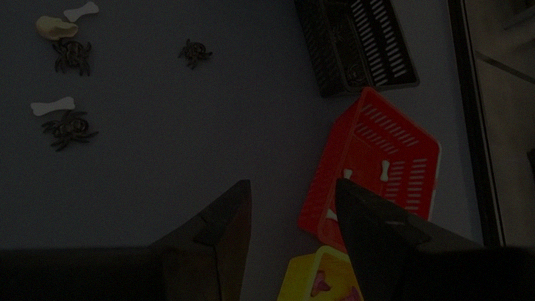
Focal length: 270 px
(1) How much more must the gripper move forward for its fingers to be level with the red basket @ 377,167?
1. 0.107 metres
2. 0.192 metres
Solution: 2. 0.192 metres
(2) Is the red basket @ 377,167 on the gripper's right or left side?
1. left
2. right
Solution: 2. right
